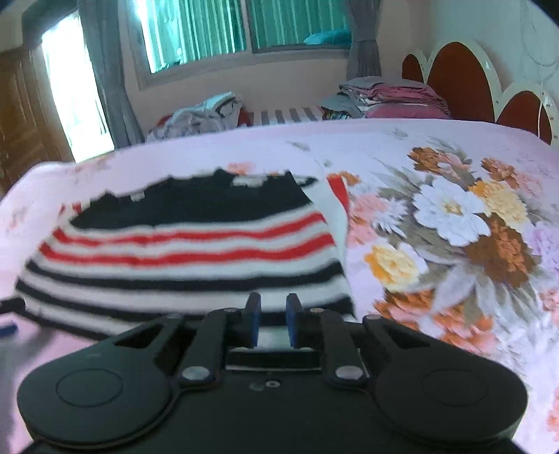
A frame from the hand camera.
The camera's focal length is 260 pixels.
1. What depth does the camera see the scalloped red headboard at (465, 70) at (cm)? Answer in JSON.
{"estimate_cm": 86.0}
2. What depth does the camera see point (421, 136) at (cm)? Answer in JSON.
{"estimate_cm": 48.1}
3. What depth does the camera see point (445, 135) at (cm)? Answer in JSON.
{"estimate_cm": 48.2}
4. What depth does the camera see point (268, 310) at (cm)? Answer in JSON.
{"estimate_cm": 21.5}
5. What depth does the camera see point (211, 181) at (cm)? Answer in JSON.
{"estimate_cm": 39.8}
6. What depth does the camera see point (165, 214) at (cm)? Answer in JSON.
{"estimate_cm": 34.1}
